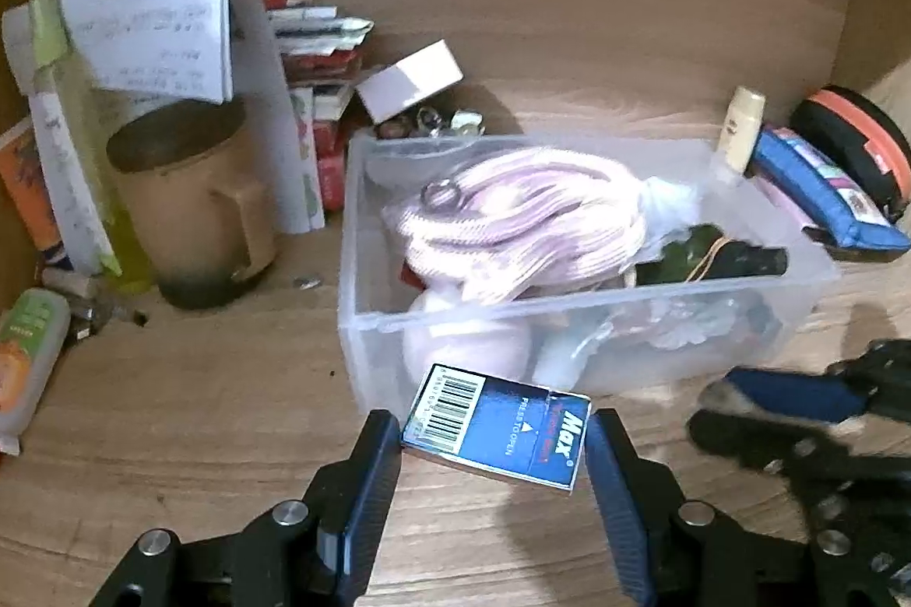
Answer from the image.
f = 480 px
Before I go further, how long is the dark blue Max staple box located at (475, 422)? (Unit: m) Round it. Best guess, 0.05 m.
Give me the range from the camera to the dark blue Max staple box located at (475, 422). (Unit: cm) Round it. I'd say 12 cm.
